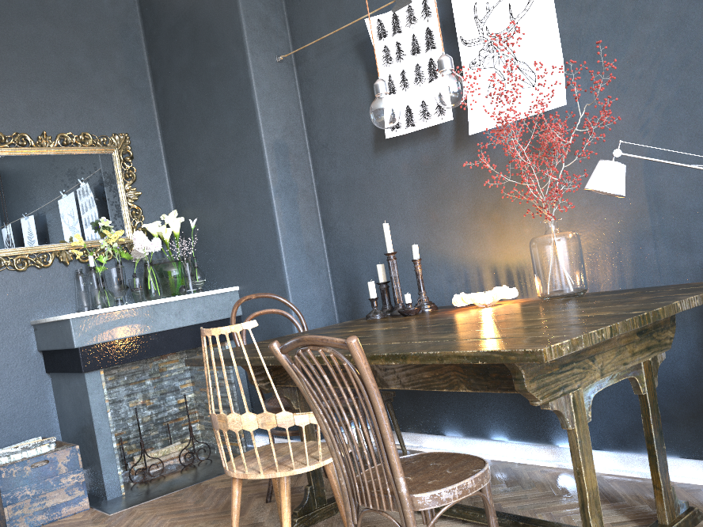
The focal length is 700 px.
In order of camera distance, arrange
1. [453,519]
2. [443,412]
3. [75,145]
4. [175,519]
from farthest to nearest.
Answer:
[75,145] > [443,412] > [175,519] > [453,519]

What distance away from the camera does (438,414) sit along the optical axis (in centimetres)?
343

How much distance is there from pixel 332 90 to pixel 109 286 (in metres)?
1.68

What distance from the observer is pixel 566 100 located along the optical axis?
8.96 ft

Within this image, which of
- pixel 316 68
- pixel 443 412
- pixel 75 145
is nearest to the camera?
pixel 443 412

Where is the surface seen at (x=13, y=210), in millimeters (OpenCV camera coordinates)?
(-1882, -297, 3891)

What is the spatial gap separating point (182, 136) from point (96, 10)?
94 centimetres

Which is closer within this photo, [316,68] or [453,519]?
[453,519]

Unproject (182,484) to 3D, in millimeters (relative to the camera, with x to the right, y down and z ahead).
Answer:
(-874, 1144, 3575)

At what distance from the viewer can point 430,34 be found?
3.07 m

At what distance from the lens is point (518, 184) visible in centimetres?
294

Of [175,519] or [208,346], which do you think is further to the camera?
[208,346]

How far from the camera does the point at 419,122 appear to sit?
10.4ft

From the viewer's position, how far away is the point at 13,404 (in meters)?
3.78

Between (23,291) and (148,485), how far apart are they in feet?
4.23

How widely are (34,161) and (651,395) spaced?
3452 millimetres

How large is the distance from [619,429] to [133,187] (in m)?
3.14

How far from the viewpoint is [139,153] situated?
14.6ft

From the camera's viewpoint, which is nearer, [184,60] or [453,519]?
[453,519]

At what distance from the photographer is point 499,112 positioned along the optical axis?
2.41 m

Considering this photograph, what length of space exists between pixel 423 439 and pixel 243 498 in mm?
929

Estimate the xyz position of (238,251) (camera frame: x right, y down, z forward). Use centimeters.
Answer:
(-65, -7, 404)

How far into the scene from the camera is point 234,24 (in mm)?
3793
